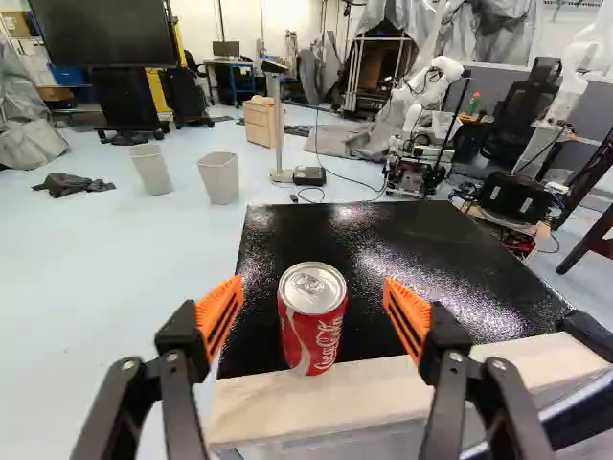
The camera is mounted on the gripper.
Ranking the spot at pixel [150, 80] and the spot at pixel [249, 59] by distance from the camera, which comes out farther? Tell me briefly.
Looks like the spot at pixel [249, 59].
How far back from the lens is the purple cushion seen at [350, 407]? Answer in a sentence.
I can't tell, because I don't see any purple cushion.
Tell me the depth offset from the spot at pixel [295, 212] to the spot at pixel [337, 178]. Tell me briefly.
2.20 metres, approximately.
